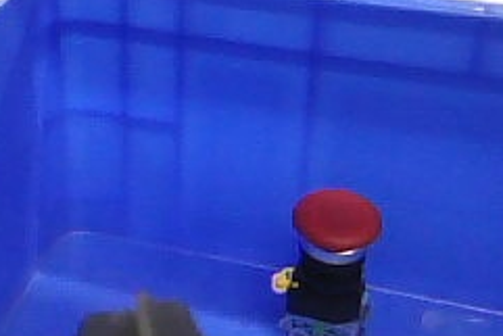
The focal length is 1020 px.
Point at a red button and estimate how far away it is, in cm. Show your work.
Pixel: (334, 220)
Opposite edges: (293, 220), (380, 220)
Size in pixels = 380 - 293 = 87 px
True size ~ 3.6 cm
Depth = focal length * true size / size in pixels = 1020 * 3.6 / 87 = 42.2 cm
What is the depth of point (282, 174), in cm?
48.0
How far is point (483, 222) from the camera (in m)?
0.459
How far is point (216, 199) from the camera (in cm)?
50.0
